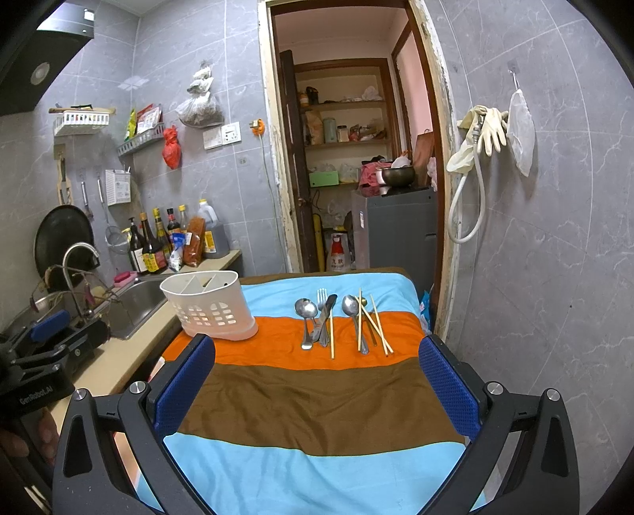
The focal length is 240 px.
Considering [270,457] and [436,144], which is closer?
[270,457]

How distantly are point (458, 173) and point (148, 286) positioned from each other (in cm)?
132.0

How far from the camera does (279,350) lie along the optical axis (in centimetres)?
42.7

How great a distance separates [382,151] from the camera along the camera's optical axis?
2026 mm

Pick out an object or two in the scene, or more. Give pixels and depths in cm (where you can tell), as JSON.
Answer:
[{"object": "knife", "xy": [329, 303], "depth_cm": 55.2}, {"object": "white slotted utensil basket", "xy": [210, 305], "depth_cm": 41.9}, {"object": "tiled wall", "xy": [535, 277]}, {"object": "striped cloth", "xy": [317, 404], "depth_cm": 30.0}]

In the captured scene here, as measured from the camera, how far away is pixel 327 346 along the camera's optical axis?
42.7 cm

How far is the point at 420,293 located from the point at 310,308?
3.892 ft

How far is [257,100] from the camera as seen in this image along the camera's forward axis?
80.8 centimetres

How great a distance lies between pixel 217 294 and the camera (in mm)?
407

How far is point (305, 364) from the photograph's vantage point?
1.261 feet

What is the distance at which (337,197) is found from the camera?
2141 millimetres

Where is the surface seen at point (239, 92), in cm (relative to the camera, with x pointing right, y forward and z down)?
(-31.2, 79.2, -71.6)

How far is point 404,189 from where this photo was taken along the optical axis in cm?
130.0

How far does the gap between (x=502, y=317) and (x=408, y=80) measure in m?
1.750

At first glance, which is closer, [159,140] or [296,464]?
[296,464]

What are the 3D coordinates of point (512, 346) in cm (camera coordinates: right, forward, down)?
(73.3, 64.5, 30.2)

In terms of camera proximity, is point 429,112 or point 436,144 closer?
point 436,144

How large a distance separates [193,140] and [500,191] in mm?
1272
